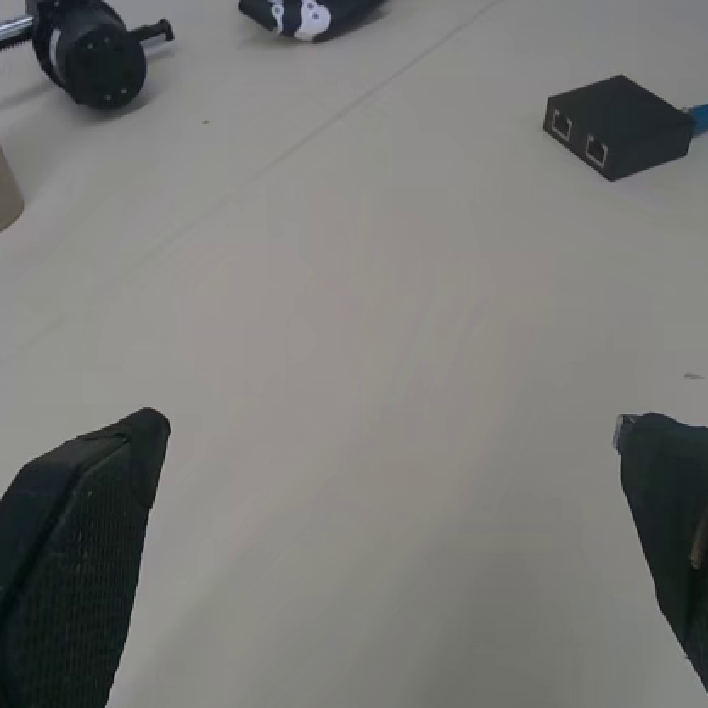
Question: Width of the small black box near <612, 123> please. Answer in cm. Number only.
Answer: 6.4

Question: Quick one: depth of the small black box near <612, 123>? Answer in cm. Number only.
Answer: 31.5

